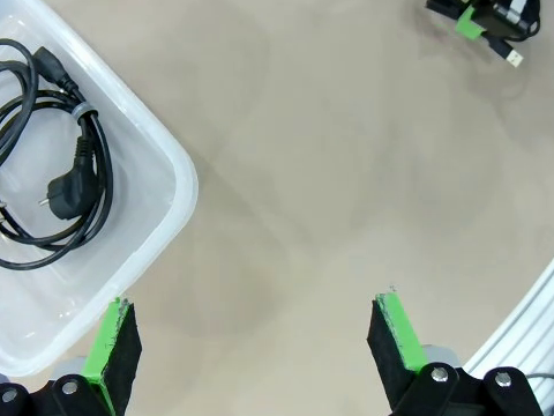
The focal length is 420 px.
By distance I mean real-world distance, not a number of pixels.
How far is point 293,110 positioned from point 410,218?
0.140 meters

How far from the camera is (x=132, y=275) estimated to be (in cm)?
24.3

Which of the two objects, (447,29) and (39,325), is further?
(447,29)

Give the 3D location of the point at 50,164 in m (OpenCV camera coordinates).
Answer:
(-0.211, -0.040, 0.349)

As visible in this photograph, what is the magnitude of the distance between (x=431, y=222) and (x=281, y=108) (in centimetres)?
16.7

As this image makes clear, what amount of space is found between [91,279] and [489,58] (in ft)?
1.431

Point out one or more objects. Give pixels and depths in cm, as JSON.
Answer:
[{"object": "stored coil", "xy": [15, 169], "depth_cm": 34.7}]

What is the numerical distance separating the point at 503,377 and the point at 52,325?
364 millimetres

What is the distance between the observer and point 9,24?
0.344 meters

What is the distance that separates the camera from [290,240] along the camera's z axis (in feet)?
1.162

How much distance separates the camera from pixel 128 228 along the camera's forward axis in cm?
35.0

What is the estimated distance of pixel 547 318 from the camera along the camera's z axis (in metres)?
0.500

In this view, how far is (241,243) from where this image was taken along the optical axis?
0.354m

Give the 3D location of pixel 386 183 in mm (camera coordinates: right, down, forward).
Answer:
(95, -21, 357)

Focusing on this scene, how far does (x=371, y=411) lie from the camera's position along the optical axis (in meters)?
0.349

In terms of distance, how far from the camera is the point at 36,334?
31.0 centimetres
